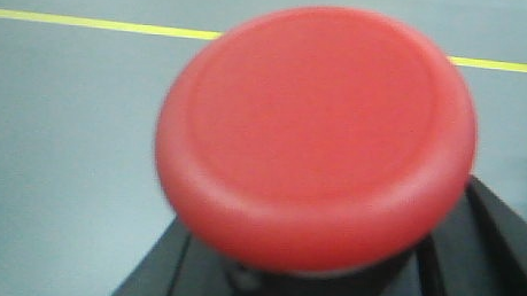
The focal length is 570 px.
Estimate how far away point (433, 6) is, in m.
2.493
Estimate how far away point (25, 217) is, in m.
1.359
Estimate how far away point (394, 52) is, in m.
0.087
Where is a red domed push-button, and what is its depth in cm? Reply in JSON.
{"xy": [316, 132], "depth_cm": 7.7}
